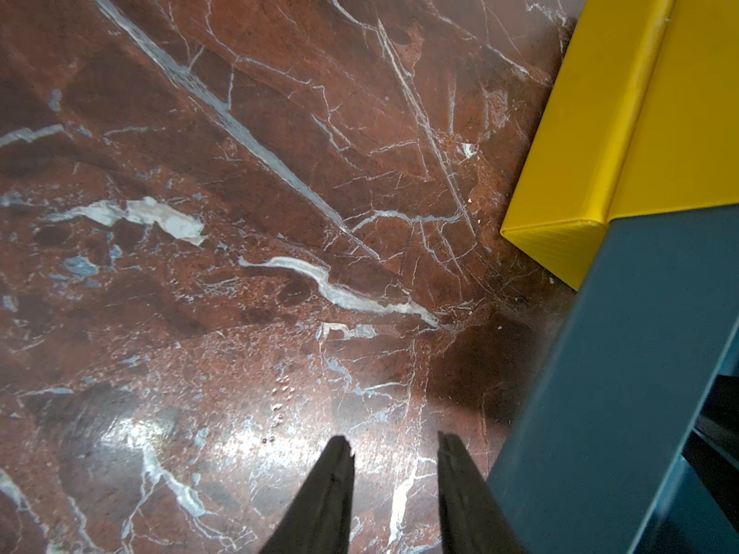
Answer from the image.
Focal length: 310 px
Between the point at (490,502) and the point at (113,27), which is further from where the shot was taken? The point at (113,27)
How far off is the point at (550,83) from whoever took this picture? 23.8 centimetres
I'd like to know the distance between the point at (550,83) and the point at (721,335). 21.8 centimetres
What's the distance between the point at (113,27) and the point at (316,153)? 9.5 centimetres
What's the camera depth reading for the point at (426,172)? 20.2 centimetres
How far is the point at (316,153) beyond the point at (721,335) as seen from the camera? 7.9 centimetres
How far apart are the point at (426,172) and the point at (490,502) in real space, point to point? 17.5 centimetres
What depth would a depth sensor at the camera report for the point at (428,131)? 20.1 centimetres
